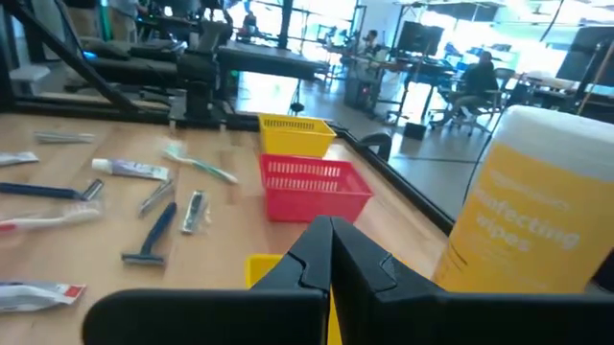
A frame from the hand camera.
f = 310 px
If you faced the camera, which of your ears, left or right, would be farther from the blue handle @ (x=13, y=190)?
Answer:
left
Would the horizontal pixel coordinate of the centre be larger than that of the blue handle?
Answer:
yes
